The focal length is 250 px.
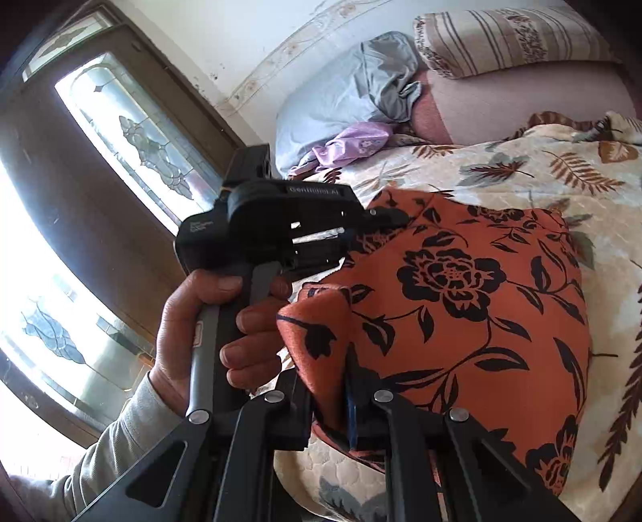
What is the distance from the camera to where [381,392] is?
81 mm

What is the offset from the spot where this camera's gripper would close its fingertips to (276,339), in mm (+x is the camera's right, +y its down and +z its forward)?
(-30, -2, 14)

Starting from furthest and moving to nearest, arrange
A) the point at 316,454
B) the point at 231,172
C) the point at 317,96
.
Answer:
1. the point at 317,96
2. the point at 316,454
3. the point at 231,172

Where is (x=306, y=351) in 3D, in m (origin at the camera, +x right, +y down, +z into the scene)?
(-0.007, 0.026, 0.089)

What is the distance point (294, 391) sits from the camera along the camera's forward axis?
8.6 cm

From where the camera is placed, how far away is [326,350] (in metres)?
0.09

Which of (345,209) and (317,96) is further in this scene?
(317,96)

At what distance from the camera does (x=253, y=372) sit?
13.4 cm

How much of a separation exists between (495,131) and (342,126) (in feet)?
1.41

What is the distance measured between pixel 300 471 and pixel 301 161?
80.8cm

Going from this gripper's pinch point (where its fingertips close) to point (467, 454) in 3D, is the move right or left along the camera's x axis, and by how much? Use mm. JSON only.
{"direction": "right", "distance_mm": 40}

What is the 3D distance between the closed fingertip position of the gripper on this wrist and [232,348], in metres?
0.05

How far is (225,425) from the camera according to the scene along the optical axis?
0.07 metres

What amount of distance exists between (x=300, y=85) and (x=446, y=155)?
27.99 inches

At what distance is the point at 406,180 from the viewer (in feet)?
1.56

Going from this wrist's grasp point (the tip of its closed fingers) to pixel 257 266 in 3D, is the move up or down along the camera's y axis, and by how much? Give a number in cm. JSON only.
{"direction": "up", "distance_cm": 4.6}

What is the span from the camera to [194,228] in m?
0.13

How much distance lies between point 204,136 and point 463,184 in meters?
1.08

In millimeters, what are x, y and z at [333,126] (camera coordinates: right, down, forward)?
(26, -472, 639)

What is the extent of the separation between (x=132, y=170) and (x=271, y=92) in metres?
0.69

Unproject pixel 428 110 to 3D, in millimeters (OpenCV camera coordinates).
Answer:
(262, -436, 472)

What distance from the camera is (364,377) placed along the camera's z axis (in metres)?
0.09

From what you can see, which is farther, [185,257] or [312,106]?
[312,106]

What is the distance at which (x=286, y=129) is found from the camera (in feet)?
2.70

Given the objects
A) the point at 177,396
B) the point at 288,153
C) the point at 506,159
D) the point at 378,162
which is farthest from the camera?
the point at 288,153

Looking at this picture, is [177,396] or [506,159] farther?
[506,159]

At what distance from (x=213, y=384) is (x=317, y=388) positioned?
0.238 ft
